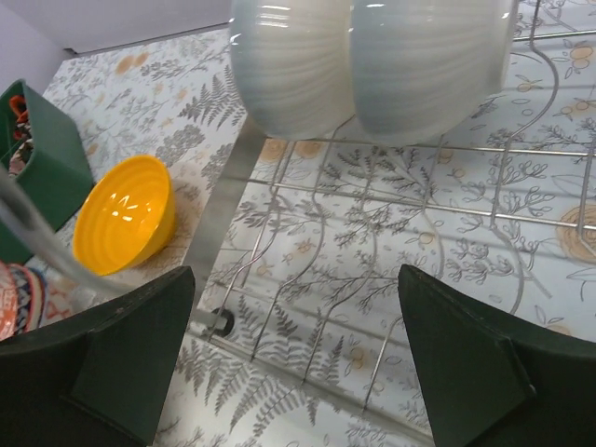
How far back from the surface at column 471, row 189 is the surface at column 108, row 196 along the optical axis? Use meters. -> Along the optical axis, the surface at column 108, row 196 is offset behind the surface at column 471, row 189 by 0.133 m.
Relative to the camera, is the surface at column 299, row 304 nearer than the surface at column 336, row 411? True or false? -> False.
For this image, determine the depth of the surface at column 403, row 156. Use meters. -> Seen from the camera, the surface at column 403, row 156 lies at a depth of 0.290 m.
If you measured from the camera, would the surface at column 537, row 266 or the surface at column 438, row 140 be closer? -> Comparing the surface at column 537, row 266 and the surface at column 438, row 140, the smaller distance from the camera belongs to the surface at column 537, row 266.
Distance, the surface at column 336, row 411 to the surface at column 438, row 140? Use meters. -> The real-world distance between the surface at column 336, row 411 and the surface at column 438, row 140 is approximately 0.210 m.
Distance of the surface at column 403, row 156 relative to the surface at column 537, row 266? Use meters. -> In the real scene, the surface at column 537, row 266 and the surface at column 403, row 156 are separated by 0.123 m, point to point.
